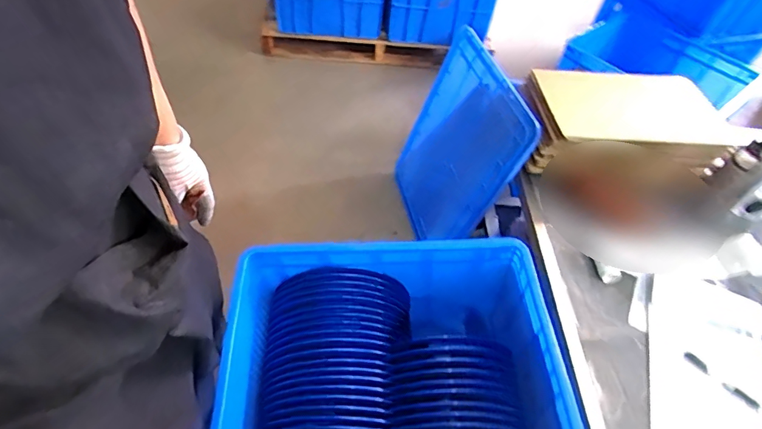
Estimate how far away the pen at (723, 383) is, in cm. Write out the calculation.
Opposite edges: (683, 353), (760, 409)
True size parallel to the image plane ≈ 16.4 cm
Size in the image = √((760 − 683)² + (409 − 353)²) = 95 px
Focal length ≈ 440 px
Depth = focal length × true size ÷ size in the image = 440 × 16.4 ÷ 95 = 76.0 cm
